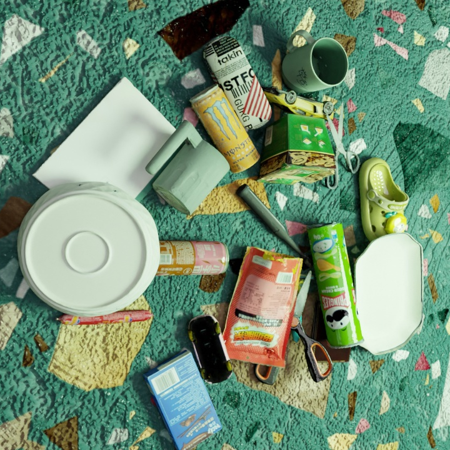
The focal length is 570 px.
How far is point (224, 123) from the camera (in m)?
0.95
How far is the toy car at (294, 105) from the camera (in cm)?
103.9
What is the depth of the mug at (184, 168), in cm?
92.1
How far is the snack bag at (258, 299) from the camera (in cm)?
103.0
